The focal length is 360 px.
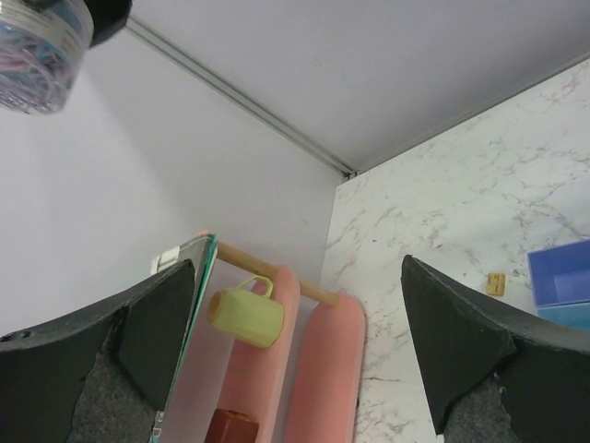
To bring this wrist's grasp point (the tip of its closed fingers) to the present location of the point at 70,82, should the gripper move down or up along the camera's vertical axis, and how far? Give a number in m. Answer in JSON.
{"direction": "up", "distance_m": 0.094}

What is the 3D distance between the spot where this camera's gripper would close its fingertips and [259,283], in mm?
540

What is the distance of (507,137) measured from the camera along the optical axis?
64.9 cm

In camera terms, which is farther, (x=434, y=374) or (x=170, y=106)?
(x=170, y=106)

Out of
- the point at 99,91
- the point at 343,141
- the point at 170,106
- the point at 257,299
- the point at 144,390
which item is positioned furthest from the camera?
the point at 343,141

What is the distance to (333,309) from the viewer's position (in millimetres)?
785

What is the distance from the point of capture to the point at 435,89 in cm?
78.7

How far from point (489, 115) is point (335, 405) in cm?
63.0

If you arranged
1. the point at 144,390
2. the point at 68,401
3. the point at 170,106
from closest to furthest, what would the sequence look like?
the point at 68,401 < the point at 144,390 < the point at 170,106

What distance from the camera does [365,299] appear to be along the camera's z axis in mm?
758

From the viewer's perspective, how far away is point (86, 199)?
2.114ft

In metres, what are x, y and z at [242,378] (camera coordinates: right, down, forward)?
(-0.101, 0.273, 0.630)

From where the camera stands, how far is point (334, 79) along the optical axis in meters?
0.816

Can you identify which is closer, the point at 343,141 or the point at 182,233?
the point at 182,233

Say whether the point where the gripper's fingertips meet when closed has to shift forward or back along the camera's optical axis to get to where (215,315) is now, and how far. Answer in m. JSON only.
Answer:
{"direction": "forward", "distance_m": 0.418}

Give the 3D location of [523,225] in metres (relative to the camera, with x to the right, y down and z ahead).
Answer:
(0.345, 0.004, 0.555)

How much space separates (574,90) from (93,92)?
0.862 m

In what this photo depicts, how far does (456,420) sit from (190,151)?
2.558 ft

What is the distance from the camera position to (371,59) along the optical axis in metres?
0.755

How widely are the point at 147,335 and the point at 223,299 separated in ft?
1.586

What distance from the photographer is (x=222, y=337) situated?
0.721 meters

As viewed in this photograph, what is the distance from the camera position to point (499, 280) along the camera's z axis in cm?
53.6

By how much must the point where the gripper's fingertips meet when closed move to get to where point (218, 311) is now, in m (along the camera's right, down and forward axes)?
(-0.126, 0.120, 0.417)

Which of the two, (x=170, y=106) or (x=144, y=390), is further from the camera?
(x=170, y=106)

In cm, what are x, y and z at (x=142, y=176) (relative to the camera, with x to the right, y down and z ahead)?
(-31.4, -9.1, 71.6)

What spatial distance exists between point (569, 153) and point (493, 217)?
0.464ft

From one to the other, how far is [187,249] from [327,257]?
455 mm
